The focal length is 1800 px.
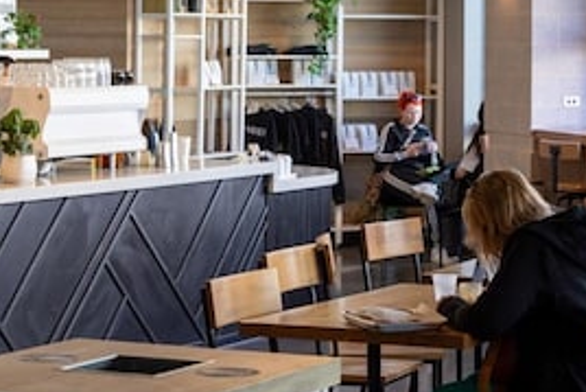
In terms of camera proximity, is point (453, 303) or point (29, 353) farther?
point (453, 303)

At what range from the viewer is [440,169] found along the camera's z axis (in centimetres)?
1287

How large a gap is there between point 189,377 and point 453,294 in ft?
6.60

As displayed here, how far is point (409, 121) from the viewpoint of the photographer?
41.9 feet

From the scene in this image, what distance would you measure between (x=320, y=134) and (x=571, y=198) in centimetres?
335

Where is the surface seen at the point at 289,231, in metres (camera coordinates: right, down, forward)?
(-0.02, 0.19, 9.99)

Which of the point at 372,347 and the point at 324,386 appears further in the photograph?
the point at 372,347

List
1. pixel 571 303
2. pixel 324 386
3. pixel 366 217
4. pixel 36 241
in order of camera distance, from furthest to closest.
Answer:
pixel 366 217
pixel 36 241
pixel 571 303
pixel 324 386

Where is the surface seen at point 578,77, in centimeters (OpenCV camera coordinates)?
(212, -88, 1328)

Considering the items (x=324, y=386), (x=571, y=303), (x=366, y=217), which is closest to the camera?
(x=324, y=386)

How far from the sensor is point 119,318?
8645 millimetres

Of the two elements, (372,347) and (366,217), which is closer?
(372,347)

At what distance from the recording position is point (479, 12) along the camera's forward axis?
14.9m

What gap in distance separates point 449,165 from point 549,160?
1037 mm

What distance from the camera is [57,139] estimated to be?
8615mm

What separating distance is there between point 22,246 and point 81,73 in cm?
131

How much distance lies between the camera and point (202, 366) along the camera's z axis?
13.5 feet

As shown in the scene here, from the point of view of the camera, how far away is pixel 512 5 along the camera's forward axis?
13287 millimetres

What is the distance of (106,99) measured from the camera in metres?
8.92

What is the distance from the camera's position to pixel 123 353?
14.0ft

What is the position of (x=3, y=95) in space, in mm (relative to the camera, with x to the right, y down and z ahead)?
(-1394, -486, 8753)

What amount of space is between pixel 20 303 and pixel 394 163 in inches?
205

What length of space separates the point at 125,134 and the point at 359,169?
20.5ft
